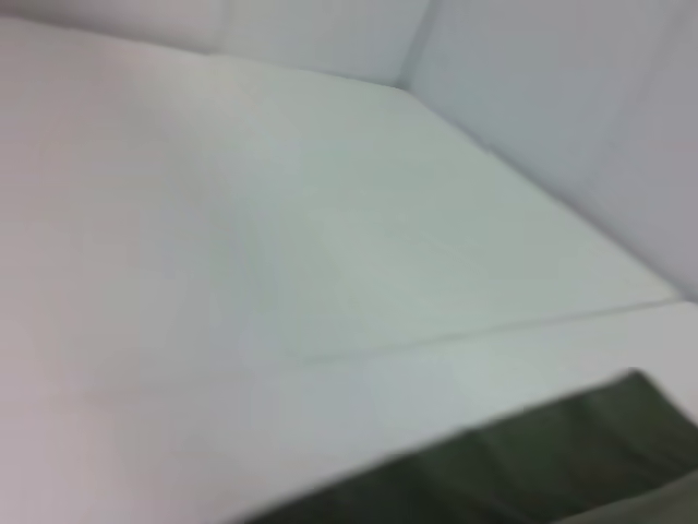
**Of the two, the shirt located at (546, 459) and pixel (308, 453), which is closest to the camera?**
Pixel (308, 453).

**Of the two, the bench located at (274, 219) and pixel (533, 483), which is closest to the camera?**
Pixel (533, 483).

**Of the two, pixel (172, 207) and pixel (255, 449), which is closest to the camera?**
Pixel (255, 449).

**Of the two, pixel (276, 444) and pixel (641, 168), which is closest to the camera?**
Pixel (276, 444).

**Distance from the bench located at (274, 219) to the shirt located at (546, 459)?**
30.4 cm.

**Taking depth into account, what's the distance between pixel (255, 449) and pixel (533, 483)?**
18.7 cm.

